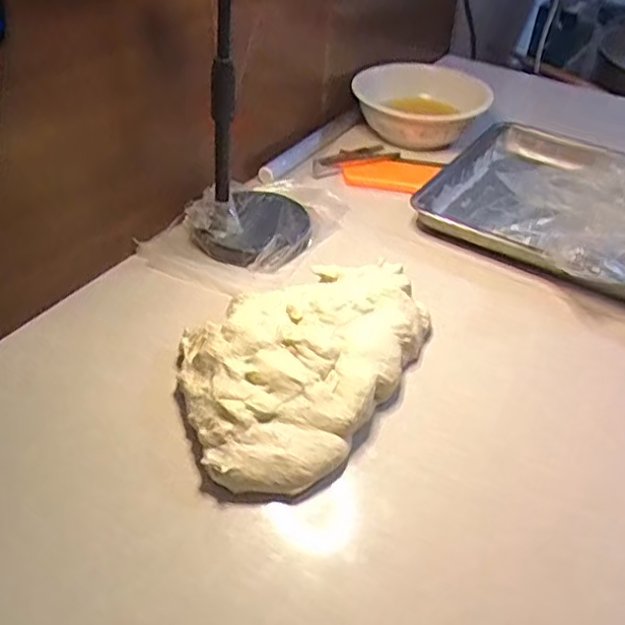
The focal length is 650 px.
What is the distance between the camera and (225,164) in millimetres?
889

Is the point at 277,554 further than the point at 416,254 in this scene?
No

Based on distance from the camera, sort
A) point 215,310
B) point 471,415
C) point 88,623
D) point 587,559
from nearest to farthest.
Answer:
point 88,623, point 587,559, point 471,415, point 215,310

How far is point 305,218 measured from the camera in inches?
38.41

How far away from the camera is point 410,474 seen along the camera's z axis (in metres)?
0.69

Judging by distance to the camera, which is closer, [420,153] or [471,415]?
[471,415]

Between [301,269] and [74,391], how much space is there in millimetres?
326

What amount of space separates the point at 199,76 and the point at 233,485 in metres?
0.53

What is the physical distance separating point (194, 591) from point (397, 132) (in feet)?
2.77

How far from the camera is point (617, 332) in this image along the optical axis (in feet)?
2.85

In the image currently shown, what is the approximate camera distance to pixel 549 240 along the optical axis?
924 millimetres

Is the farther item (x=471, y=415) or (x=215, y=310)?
(x=215, y=310)

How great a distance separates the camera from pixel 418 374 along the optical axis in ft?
2.62

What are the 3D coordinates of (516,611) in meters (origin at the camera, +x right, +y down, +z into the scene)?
(0.183, 0.267, 0.580)

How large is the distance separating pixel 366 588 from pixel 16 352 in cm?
49.2

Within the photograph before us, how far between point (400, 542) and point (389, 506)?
1.55 inches

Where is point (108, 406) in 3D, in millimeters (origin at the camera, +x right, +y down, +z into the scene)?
(-229, 105, 728)

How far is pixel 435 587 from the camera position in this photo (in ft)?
1.92

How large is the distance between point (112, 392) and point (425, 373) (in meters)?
0.38

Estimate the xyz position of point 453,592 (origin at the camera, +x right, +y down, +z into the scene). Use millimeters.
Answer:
(127, 252, 586)

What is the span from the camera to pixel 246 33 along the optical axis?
1058 millimetres

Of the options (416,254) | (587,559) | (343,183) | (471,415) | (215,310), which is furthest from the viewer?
(343,183)

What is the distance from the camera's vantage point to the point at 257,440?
65.5 cm
